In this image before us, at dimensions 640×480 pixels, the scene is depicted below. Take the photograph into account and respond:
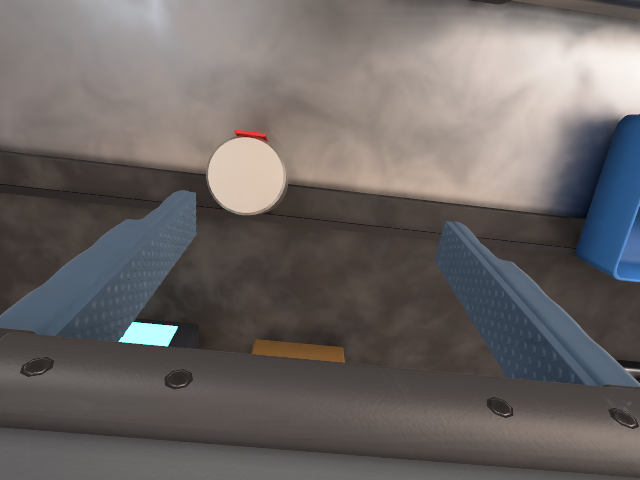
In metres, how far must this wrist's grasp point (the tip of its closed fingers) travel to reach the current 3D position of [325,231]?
0.178

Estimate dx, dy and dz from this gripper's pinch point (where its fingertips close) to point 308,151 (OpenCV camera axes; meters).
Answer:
(-0.011, -0.076, 0.157)

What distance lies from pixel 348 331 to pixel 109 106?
0.319 meters

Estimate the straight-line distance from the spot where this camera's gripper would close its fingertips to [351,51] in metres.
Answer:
0.199

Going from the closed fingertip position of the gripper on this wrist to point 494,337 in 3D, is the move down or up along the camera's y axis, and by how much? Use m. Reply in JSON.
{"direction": "down", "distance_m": 0.042}

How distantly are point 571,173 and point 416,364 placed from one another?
0.255 metres

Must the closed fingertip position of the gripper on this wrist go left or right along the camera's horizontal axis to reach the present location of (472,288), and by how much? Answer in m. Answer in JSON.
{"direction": "right", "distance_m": 0.064}

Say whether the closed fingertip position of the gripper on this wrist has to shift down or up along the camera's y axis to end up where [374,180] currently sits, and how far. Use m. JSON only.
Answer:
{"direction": "up", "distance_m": 0.051}

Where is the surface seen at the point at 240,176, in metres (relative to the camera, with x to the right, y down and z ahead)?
(-0.062, -0.049, 0.305)

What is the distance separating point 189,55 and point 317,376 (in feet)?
1.095

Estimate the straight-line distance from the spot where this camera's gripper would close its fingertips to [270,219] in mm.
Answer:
176

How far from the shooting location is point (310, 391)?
0.071m

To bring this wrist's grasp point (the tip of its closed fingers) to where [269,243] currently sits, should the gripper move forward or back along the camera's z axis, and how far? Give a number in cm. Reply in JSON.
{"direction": "forward", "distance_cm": 18.2}

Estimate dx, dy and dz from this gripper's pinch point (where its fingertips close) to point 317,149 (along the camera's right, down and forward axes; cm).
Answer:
(-0.2, -7.7, 15.6)

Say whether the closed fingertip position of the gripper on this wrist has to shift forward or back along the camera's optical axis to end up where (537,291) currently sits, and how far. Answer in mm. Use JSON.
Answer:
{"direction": "back", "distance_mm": 65}

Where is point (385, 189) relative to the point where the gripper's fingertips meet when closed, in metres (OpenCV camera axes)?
(0.063, -0.042, 0.172)

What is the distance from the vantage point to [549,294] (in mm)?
417

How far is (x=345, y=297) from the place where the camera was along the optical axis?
0.415m

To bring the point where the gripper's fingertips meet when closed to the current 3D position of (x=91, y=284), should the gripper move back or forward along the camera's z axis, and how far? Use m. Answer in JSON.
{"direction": "back", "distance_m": 0.096}

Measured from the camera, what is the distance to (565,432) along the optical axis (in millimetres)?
69
